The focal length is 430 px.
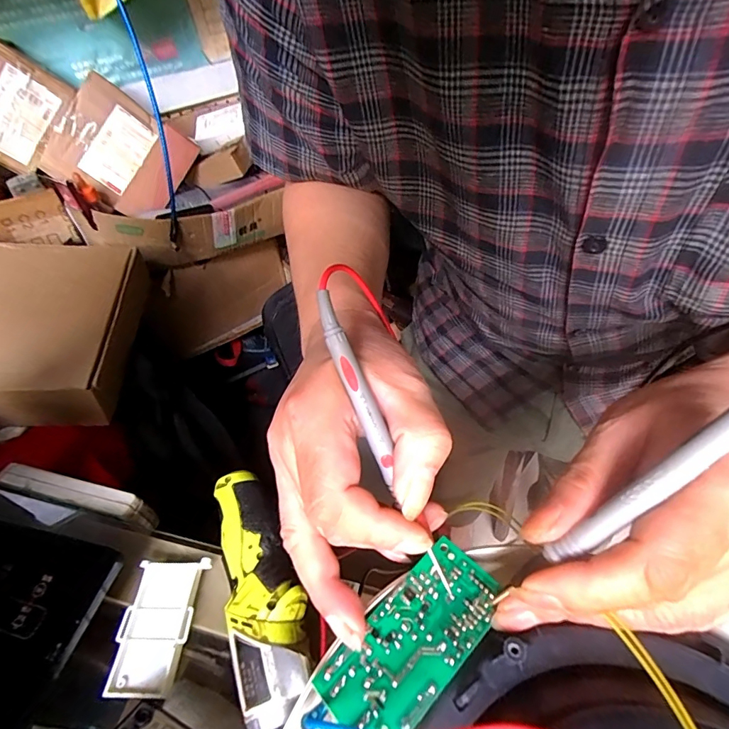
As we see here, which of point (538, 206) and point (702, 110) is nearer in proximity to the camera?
point (702, 110)

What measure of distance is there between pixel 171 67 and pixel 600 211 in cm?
90.1

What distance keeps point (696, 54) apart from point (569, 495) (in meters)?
0.184

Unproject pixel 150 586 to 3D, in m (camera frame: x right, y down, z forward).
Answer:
(-0.176, 0.183, 0.350)

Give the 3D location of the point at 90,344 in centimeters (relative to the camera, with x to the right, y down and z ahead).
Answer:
(-36.6, -2.7, 56.8)

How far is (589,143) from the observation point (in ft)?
0.708

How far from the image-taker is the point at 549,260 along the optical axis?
28.9 centimetres

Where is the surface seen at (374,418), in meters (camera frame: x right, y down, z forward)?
(0.004, 0.025, 0.197)

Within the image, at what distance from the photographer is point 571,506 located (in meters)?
0.168

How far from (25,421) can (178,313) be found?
0.333 m

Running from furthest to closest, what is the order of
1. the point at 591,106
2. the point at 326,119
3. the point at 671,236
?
the point at 326,119 > the point at 671,236 > the point at 591,106

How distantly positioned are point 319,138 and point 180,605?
380mm

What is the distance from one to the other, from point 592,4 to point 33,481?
1.931ft

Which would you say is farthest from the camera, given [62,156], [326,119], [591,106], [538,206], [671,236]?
[62,156]

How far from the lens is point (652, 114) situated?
0.628 ft

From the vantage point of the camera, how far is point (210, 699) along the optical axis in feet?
1.447

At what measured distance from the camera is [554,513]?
0.169m

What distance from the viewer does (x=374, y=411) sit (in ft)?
0.649

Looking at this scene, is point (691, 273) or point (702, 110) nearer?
point (702, 110)

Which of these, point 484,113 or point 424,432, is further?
point 484,113

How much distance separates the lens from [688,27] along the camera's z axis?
16.7cm

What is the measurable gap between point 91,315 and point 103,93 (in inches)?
15.92

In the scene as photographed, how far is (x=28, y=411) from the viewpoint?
54.8cm
